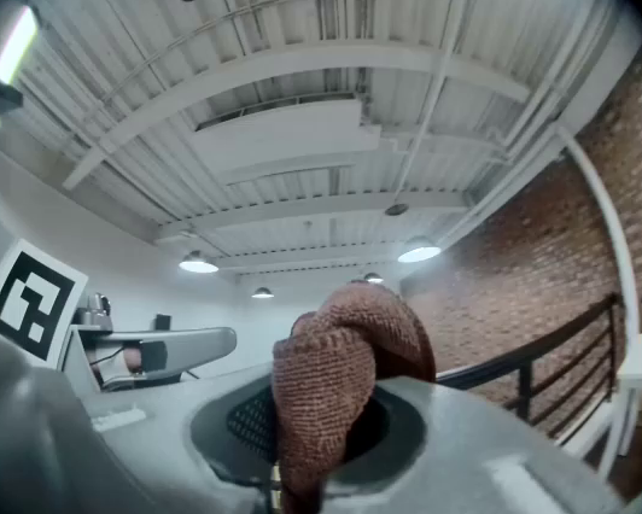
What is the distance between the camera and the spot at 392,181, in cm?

Approximately 244.1 cm.

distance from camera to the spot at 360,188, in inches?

I'd say 101.8 in.

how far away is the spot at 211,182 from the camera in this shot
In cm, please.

It's roughly 219.6 cm from the lens.

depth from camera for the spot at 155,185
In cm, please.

I'd estimate 199.6 cm.

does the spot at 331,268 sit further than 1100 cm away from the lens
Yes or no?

no

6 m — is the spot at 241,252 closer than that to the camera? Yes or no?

yes

